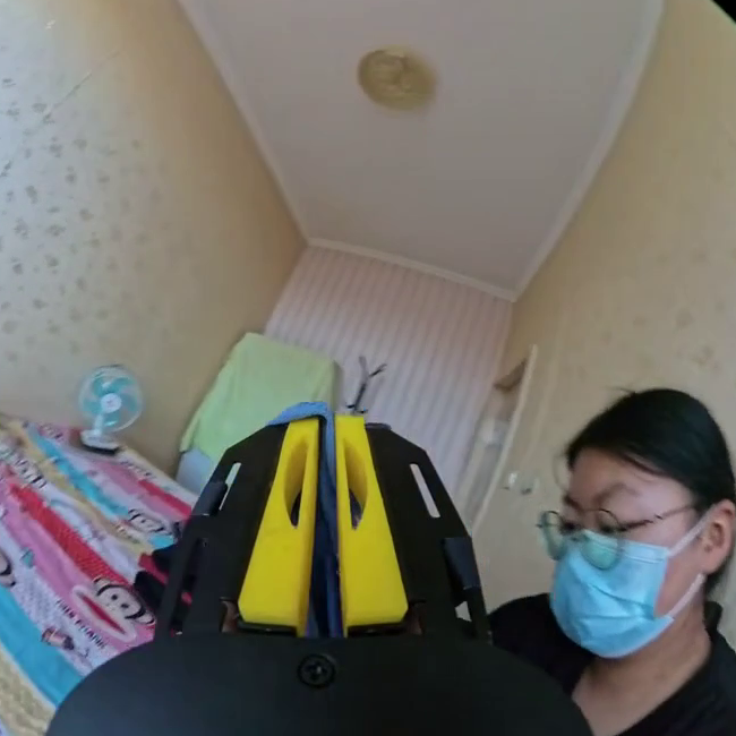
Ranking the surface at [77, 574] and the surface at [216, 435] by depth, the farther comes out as the surface at [216, 435].
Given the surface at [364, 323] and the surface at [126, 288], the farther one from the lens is the surface at [364, 323].
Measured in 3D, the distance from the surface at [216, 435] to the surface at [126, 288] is 127 cm.
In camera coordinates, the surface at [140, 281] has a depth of 156 cm.
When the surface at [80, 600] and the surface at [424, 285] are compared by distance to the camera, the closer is the surface at [80, 600].
